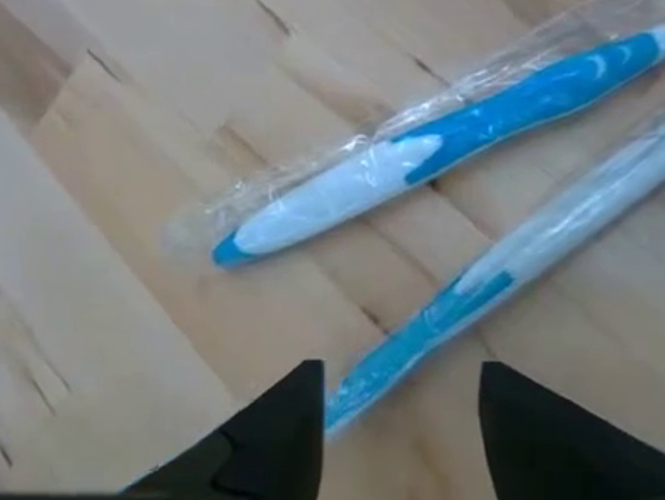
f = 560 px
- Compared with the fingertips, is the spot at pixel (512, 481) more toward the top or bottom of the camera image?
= Bottom
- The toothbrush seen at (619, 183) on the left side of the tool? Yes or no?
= No
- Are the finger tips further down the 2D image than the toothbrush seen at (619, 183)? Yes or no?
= Yes
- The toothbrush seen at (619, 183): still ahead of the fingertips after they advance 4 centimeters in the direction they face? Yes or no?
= No
